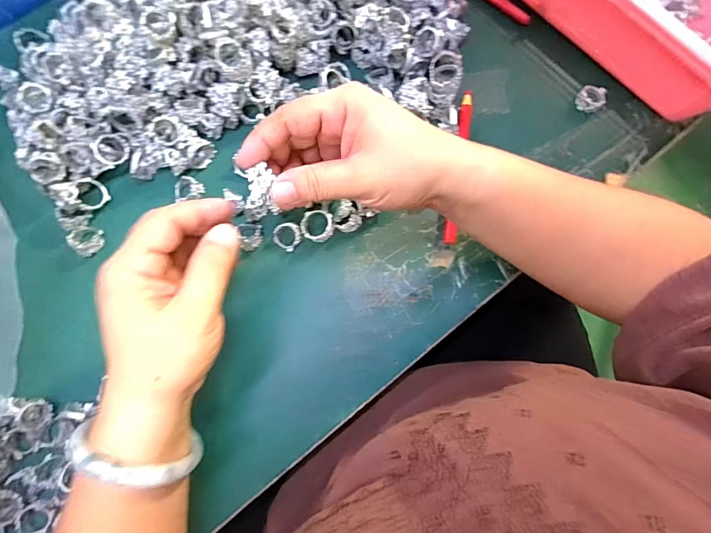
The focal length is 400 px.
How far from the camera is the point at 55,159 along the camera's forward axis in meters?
0.311

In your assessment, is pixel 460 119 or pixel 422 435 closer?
pixel 422 435

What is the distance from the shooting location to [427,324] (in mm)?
317

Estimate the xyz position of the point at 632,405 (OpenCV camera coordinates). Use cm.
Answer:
(14.7, 7.4, 21.0)

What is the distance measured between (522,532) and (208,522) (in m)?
0.217

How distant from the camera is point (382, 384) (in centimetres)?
30.8

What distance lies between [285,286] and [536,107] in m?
0.273

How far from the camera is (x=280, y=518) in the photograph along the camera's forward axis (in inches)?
14.28

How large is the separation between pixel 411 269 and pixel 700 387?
193mm

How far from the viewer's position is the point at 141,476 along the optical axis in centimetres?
19.9

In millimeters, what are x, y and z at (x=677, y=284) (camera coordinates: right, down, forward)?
(194, 11, 238)

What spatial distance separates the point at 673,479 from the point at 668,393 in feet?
0.183

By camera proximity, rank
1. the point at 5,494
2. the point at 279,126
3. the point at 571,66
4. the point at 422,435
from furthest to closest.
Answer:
the point at 571,66, the point at 5,494, the point at 422,435, the point at 279,126

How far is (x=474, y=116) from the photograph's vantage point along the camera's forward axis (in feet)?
1.154

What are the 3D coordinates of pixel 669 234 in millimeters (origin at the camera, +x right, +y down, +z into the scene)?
(193, -19, 242)

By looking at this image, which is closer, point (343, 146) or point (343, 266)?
point (343, 146)

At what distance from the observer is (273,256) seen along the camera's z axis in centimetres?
32.6

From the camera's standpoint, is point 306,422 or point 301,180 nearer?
point 301,180

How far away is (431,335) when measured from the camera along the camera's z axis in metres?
0.316

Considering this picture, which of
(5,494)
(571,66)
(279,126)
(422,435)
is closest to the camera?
(279,126)

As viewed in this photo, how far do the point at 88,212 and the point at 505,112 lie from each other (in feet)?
1.210

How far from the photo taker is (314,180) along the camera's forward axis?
22.0 cm

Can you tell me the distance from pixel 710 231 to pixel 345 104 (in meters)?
0.240
